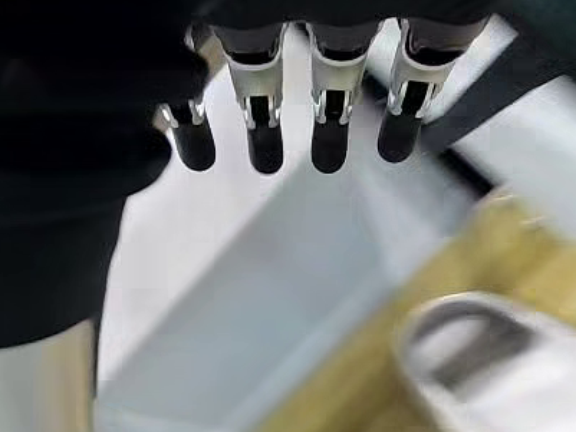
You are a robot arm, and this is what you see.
Input: What's the depth of the surface at (257, 160) in this frame?
a. 3.7 inches
b. 7.6 inches
Output: b
Input: distance camera the surface at (293, 10)
a. 3.0 inches
b. 25.2 inches
c. 6.1 inches
d. 12.4 inches
Output: a
Input: what is distance between the surface at (401, 72) and the surface at (293, 10)
a. 4.1 inches
b. 2.9 inches
Output: b
Input: What's the distance to the surface at (369, 3) from the camera position?
a. 25.9 inches
b. 3.0 inches
c. 12.6 inches
d. 6.2 inches
Output: b
Input: Which lies at a shorter distance from the camera: the surface at (38, 373) or the surface at (401, 72)?
a. the surface at (38, 373)
b. the surface at (401, 72)
Output: a
Input: Is the surface at (405, 42) less than 3 inches from the camera?
a. Yes
b. No
Output: b
